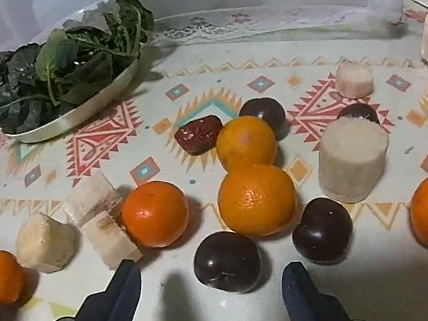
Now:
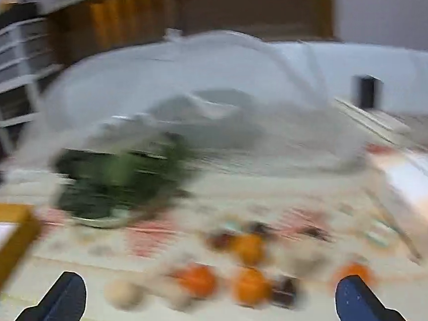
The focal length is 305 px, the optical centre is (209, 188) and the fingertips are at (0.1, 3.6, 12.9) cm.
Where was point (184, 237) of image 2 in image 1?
[146, 136]
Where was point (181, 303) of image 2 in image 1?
[124, 256]
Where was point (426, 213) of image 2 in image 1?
out of view
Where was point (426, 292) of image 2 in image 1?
out of view
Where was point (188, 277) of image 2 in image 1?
[129, 208]
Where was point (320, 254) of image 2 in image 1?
[370, 154]
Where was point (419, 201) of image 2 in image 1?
out of view
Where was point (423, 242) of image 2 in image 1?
out of view
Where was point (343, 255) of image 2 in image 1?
[407, 157]
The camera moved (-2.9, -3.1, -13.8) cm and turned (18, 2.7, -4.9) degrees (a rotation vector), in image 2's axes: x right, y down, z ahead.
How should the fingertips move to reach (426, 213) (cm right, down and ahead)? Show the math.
Match in image 1: out of view, so can't triangulate
Depth by eye: about 25.2 cm
Right of the camera: about 22.0 cm
Down from the camera: about 2.5 cm
Offset = (right, down, depth) - fingertips = (22.0, 2.5, 25.2) - (0.1, 3.6, 12.9) = (21.9, -1.1, 12.3) cm
Between the fingers? no
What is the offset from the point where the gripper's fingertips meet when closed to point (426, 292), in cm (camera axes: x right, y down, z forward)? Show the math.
Match in image 1: out of view, so can't triangulate
Depth by eye: about 23.2 cm
Right of the camera: about 21.3 cm
Down from the camera: about 10.2 cm
Offset = (right, down, depth) - fingertips = (21.3, 10.2, 23.2) - (0.1, 3.6, 12.9) = (21.2, 6.6, 10.3) cm
Between the fingers? no
